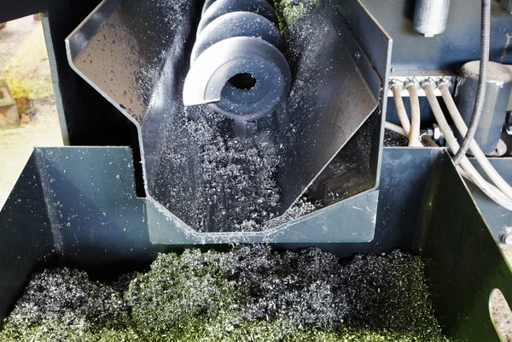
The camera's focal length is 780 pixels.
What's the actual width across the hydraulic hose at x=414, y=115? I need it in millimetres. 16mm wide.
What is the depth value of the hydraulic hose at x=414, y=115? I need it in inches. Depth: 53.3in.
